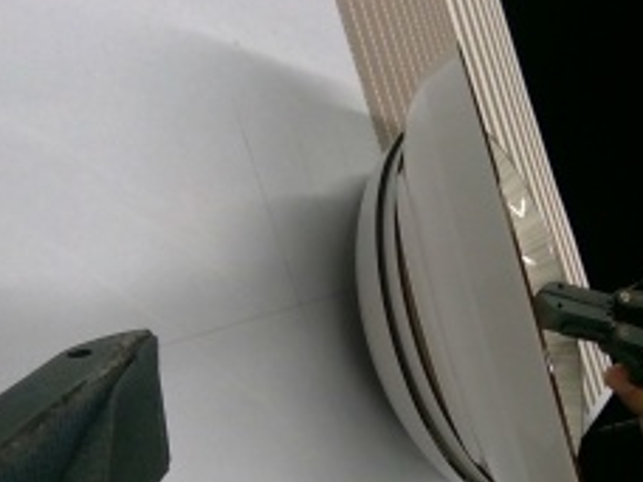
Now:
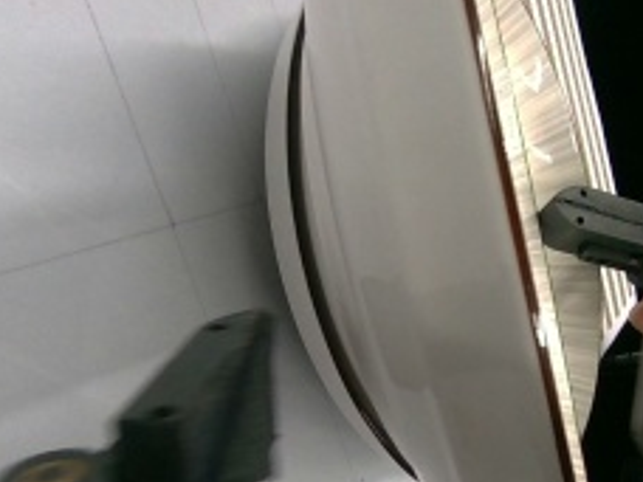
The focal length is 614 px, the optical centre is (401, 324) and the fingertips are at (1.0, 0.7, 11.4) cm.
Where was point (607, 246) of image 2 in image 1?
[582, 324]
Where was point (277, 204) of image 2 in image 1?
[369, 295]
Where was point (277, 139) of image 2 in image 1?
[368, 254]
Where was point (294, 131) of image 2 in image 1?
[382, 251]
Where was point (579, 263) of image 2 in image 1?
[563, 339]
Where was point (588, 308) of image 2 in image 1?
[573, 374]
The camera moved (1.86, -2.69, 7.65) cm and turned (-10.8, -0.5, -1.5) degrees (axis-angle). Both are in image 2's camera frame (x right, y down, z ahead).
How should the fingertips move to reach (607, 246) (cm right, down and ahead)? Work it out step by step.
Same point in image 1: (582, 324)
Lens distortion: small
Corrected for the turn = (582, 324) rotated by (10.8, 0.5, 1.5) degrees = (593, 212)
Disparity in y = 212 − 246 = -34 px
Pixels from centre = 212 − 324 = -112 px
Depth = (focal length × move down − pixels from centre × move ahead) / disparity = (614 × (-2.69) − (-112) × 7.65) / (-34) = (-1651.66 − (-856.8)) / (-34) = -794.86 / (-34) = 23.4 cm
Right of the camera = (x − centre x) × depth / focal length = (607 − 401) × 23.4 / 614 = 7.9 cm
Down from the camera = (y − centre y) × depth / focal length = (246 − 324) × 23.4 / 614 = -3.0 cm
From the fingertips = (right, down, depth) − fingertips = (7.9, -3.0, 23.4) − (1.0, 0.7, 11.4) = (6.9, -3.7, 12.0) cm
Would the fingertips close on that exact spot? no
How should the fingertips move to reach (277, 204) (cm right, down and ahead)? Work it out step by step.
Same point in image 1: (369, 295)
Lens distortion: small
Corrected for the turn = (369, 295) rotated by (10.8, 0.5, 1.5) degrees = (376, 176)
Disparity in x = 376 − 277 = 99 px
Pixels from centre = 376 − 401 = -25 px
Depth = (focal length × move right − pixels from centre × move ahead) / disparity = (614 × 1.86 − (-25) × 7.65) / 99 = (1142.04 − (-191.25)) / 99 = 1333.29 / 99 = 13.5 cm
Right of the camera = (x − centre x) × depth / focal length = (277 − 401) × 13.5 / 614 = -2.7 cm
Down from the camera = (y − centre y) × depth / focal length = (204 − 324) × 13.5 / 614 = -2.6 cm
From the fingertips = (right, down, depth) − fingertips = (-2.7, -2.6, 13.5) − (1.0, 0.7, 11.4) = (-3.7, -3.3, 2.1) cm
Would the fingertips close on that exact spot? no
